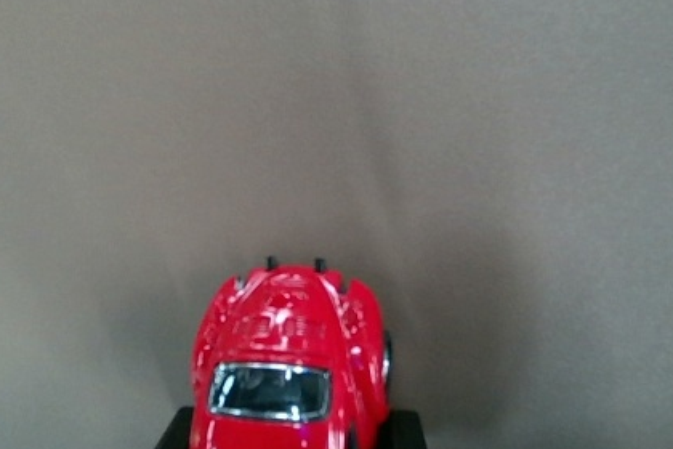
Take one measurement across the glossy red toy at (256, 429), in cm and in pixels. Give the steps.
Real size ≈ 3.8 cm
Opposite edges: (193, 427), (375, 435)
Size in the image = √((375 − 193)² + (435 − 427)²) = 182 px
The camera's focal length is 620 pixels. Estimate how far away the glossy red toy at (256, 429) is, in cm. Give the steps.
Depth = focal length × real size / size in the image = 620 × 3.8 / 182 = 12.9 cm
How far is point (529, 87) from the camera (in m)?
0.134
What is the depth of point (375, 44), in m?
0.139
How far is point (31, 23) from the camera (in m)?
0.154
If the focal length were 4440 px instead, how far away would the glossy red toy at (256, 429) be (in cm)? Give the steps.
Depth = focal length × real size / size in the image = 4440 × 3.8 / 182 = 92.7 cm
